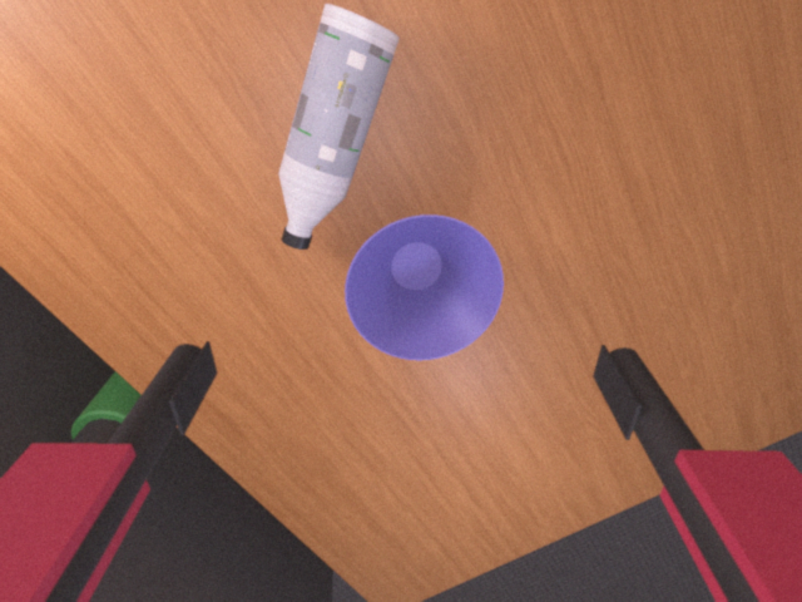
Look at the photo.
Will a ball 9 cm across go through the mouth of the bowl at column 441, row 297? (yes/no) yes
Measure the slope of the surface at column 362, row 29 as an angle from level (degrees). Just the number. 4
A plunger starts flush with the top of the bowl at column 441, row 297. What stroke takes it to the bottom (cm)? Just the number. 7
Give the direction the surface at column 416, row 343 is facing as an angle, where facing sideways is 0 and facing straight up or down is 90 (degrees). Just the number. 35
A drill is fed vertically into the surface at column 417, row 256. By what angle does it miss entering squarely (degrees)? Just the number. 0
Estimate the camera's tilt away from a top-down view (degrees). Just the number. 26
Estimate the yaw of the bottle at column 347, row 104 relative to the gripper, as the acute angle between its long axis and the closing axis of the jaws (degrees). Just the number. 69
